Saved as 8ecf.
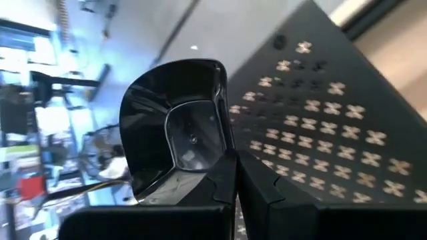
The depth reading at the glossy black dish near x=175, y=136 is 0.14 metres.
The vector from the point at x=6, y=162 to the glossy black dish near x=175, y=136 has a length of 2.43 metres.
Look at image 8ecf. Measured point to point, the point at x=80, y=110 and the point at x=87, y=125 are 0.26 metres apart.
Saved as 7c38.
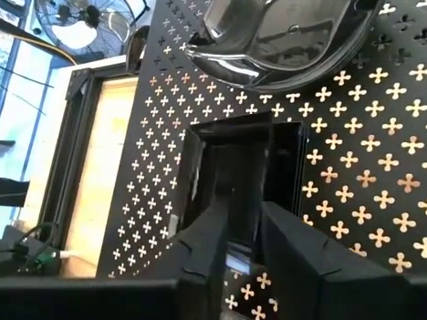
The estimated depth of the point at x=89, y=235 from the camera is 0.48 metres.
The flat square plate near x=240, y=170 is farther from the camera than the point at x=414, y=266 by 0.04 metres.
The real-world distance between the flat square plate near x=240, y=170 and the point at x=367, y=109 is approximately 0.07 metres.
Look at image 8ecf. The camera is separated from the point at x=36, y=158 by 1.85 metres.
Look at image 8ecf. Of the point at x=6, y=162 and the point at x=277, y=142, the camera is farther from the point at x=6, y=162.
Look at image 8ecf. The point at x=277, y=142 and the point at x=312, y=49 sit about 0.06 metres from each other.
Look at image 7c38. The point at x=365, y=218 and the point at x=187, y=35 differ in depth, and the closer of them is the point at x=365, y=218.
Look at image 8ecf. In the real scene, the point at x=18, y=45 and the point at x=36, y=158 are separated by 2.83 metres, point to point.
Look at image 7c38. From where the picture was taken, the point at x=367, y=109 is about 0.13 metres away.
